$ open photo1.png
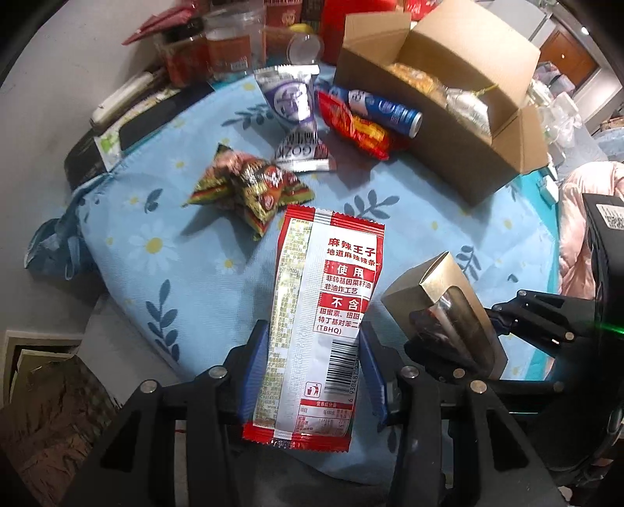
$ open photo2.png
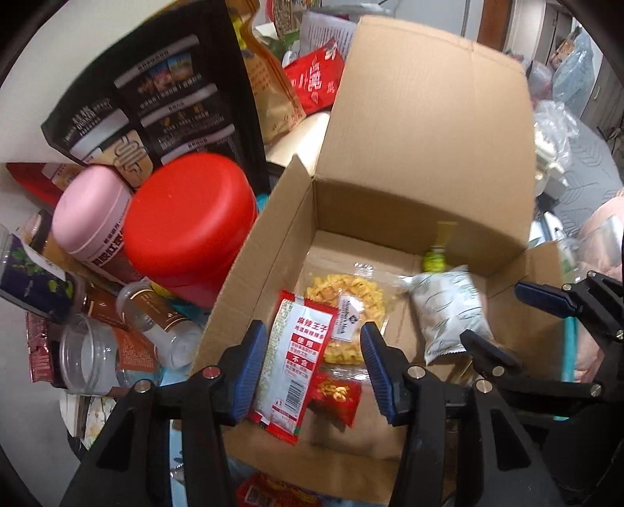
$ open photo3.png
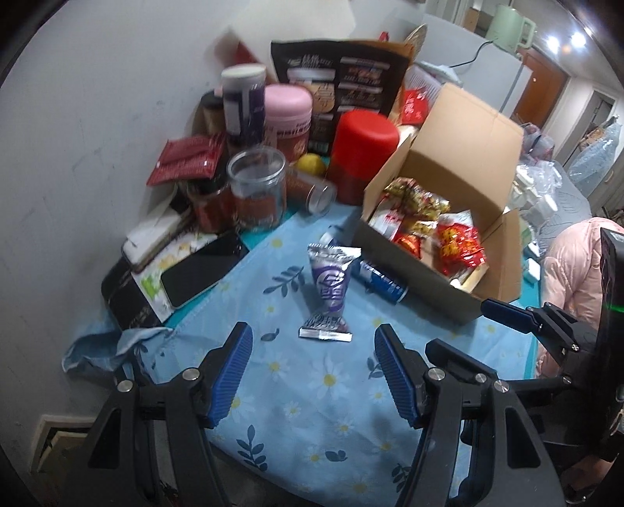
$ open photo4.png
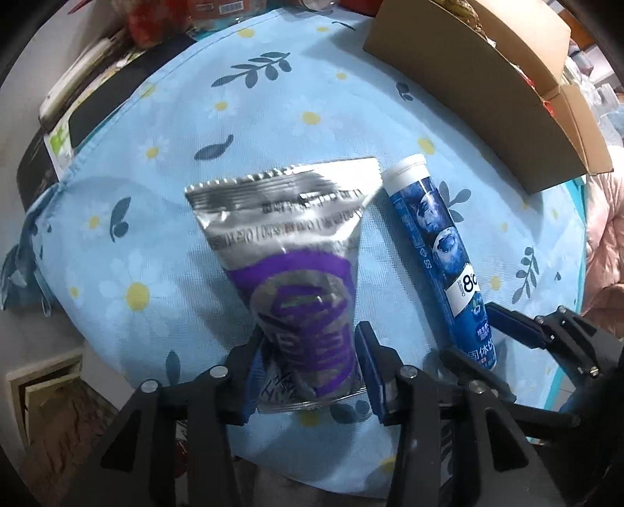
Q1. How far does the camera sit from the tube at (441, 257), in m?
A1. 0.115

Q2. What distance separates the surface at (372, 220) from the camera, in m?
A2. 0.135

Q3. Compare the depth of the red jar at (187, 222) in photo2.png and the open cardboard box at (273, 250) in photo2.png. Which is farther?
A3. open cardboard box

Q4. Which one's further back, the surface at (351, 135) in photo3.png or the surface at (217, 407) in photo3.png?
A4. surface at (351, 135) in photo3.png

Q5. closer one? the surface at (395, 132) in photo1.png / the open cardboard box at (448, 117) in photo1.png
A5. open cardboard box at (448, 117) in photo1.png

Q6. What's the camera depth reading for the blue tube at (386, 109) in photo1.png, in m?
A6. 0.193

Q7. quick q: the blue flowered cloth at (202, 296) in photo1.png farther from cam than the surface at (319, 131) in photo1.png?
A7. No

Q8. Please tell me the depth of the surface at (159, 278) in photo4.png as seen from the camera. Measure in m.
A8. 0.112

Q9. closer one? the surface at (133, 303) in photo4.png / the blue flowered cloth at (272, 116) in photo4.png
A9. surface at (133, 303) in photo4.png

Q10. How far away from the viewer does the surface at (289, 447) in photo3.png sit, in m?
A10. 0.223

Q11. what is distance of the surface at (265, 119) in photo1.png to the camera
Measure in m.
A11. 0.233

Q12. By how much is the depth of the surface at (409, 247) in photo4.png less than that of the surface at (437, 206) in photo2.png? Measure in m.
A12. 0.049

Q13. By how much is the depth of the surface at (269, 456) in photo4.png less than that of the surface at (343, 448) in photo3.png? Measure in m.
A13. 0.118

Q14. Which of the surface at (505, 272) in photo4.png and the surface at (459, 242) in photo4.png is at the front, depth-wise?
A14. surface at (459, 242) in photo4.png

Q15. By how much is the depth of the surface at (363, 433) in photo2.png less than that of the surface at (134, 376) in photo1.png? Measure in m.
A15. 0.194

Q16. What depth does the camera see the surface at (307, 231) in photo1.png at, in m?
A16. 0.130

